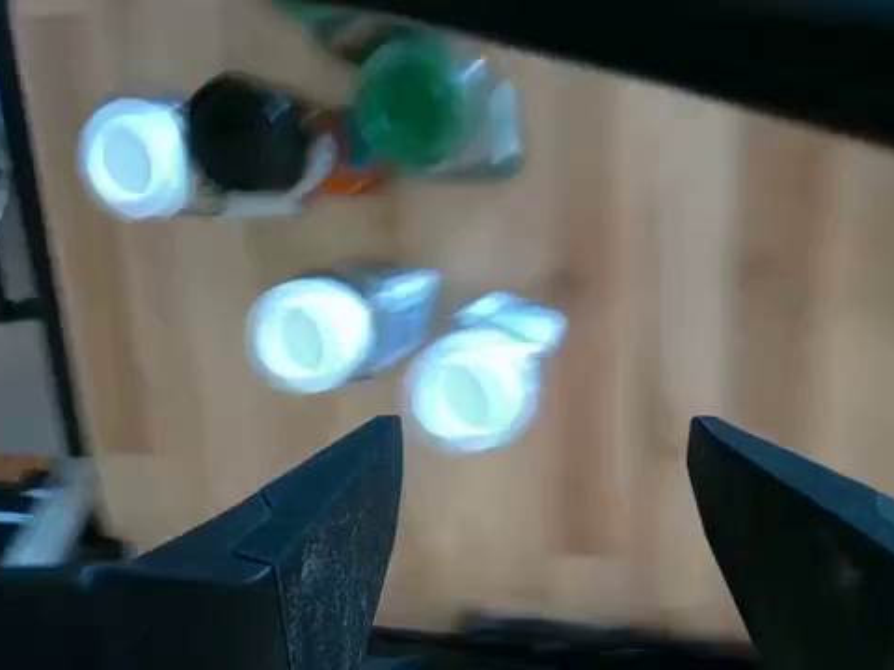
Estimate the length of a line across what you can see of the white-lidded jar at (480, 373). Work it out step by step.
Physical size ≈ 4.7 cm
Edge pixels: (421, 352), (539, 394)
Size in pixels = √((539 − 421)² + (394 − 352)²) = 125 px
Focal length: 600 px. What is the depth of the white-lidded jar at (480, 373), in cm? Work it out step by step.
Distance from the camera = focal length × physical size / size in pixels = 600 × 4.7 / 125 = 22.6 cm
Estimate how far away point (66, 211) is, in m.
0.368
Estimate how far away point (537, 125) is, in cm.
30.1
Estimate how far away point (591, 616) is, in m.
0.364
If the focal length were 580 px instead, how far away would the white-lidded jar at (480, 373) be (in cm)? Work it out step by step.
Distance from the camera = focal length × physical size / size in pixels = 580 × 4.7 / 125 = 21.8 cm
